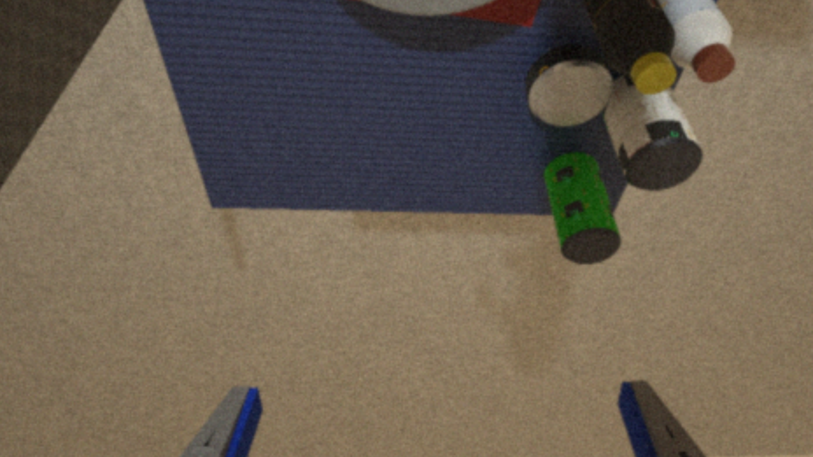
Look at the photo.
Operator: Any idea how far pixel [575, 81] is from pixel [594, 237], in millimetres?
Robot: 167
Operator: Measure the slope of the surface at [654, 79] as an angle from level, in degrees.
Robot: 0
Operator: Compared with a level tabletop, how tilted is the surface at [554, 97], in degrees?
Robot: 0
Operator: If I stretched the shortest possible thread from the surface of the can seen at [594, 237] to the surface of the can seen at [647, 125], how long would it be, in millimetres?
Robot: 55
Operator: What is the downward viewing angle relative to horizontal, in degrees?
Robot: 38
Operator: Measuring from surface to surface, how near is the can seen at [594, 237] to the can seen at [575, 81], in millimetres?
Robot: 70
